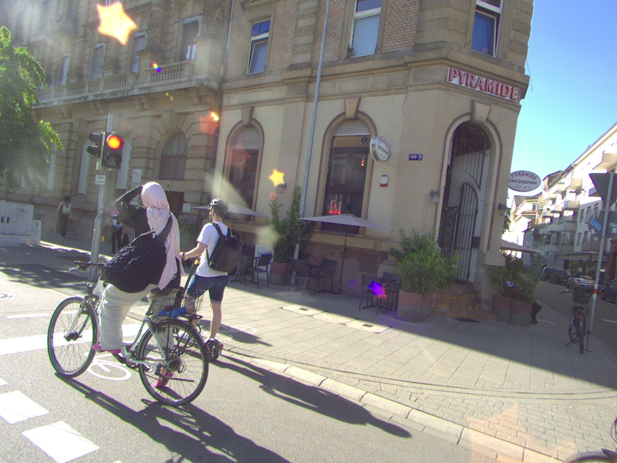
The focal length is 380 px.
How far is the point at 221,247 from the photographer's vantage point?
4591 mm

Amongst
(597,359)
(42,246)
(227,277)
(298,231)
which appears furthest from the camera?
(42,246)

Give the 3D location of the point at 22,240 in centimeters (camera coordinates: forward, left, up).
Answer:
(1353, 1013, -31)

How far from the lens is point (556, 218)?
6068 cm

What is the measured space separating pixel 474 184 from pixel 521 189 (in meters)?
1.78

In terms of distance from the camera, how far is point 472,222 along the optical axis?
10.9 metres

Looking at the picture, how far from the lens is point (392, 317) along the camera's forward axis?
8391 millimetres

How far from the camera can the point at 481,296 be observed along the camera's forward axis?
10.2 m

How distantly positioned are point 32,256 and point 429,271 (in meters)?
11.0

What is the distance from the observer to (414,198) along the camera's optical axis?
988cm

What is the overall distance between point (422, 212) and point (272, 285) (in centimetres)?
456

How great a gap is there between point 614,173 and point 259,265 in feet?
29.7

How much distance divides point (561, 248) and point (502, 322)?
4740 centimetres

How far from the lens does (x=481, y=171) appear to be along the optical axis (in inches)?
426

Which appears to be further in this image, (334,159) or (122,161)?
(334,159)

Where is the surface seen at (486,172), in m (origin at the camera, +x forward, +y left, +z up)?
(10.59, -4.94, 1.57)

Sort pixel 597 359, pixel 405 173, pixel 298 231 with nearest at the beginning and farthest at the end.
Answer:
pixel 597 359 → pixel 405 173 → pixel 298 231

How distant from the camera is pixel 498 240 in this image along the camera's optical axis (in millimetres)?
10455

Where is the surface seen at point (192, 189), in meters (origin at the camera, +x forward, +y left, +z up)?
(14.34, 4.35, 1.52)

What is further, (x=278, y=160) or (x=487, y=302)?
(x=278, y=160)

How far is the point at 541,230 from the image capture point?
63833mm

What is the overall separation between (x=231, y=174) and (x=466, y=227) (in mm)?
8092

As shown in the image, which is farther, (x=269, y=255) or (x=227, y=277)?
(x=269, y=255)
